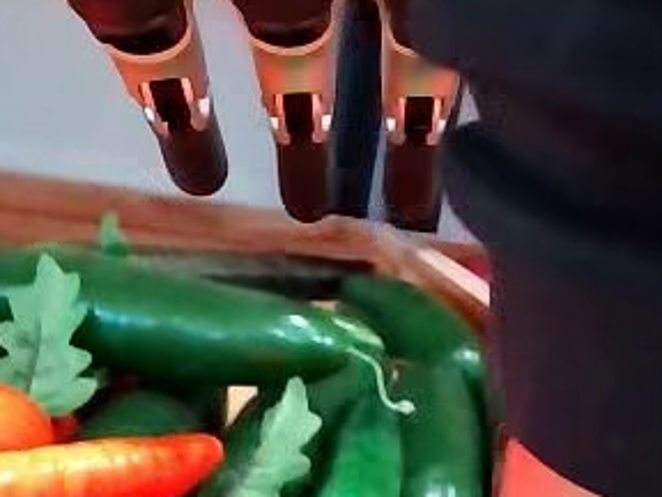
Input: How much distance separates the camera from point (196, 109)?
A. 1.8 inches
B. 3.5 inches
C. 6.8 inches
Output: C.
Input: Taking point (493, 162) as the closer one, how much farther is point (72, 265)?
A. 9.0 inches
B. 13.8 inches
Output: A.
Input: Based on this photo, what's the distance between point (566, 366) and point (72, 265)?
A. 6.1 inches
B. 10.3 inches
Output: B.
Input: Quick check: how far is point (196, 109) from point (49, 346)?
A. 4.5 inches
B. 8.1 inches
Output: A.
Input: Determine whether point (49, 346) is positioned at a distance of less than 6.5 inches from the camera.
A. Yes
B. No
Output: B.
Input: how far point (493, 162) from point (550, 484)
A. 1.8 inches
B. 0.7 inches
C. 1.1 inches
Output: C.
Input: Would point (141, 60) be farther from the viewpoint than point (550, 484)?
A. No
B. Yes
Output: B.
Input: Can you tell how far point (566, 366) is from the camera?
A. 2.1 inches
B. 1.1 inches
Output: A.
